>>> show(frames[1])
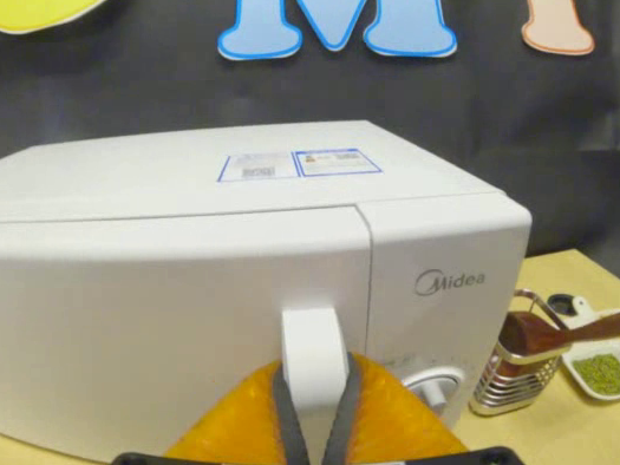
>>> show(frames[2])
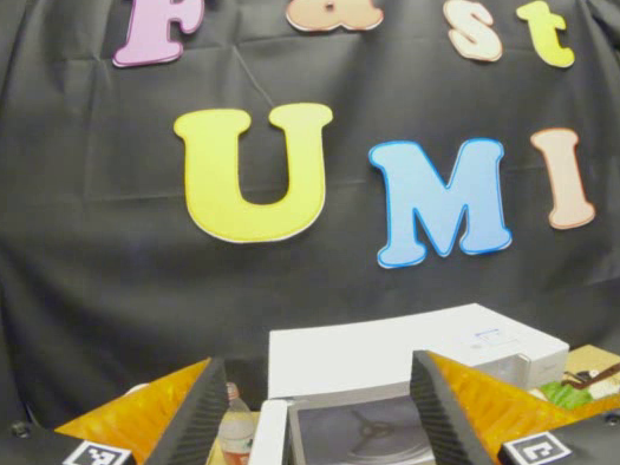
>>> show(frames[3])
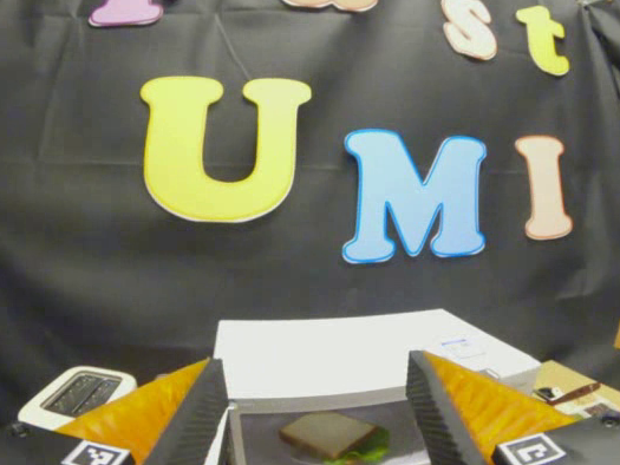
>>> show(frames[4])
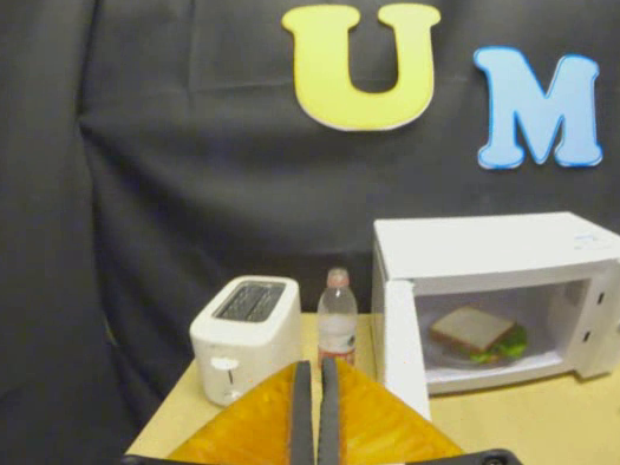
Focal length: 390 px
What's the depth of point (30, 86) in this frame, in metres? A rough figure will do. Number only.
0.56
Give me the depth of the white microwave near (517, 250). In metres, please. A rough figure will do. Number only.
0.49
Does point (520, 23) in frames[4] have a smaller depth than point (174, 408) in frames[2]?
No
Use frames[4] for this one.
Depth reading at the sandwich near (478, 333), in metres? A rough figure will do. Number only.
0.61
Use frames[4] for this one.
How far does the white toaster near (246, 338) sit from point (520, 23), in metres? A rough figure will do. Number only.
0.94
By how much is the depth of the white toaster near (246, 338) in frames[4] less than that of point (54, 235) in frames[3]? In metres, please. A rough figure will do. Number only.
0.14
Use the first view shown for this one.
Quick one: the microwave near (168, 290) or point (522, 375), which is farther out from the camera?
point (522, 375)
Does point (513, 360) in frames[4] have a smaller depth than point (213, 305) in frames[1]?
No
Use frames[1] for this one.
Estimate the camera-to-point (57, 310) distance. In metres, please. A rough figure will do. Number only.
0.14
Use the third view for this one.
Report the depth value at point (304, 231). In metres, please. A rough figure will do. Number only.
0.75
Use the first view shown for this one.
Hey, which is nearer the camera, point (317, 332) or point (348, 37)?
point (317, 332)
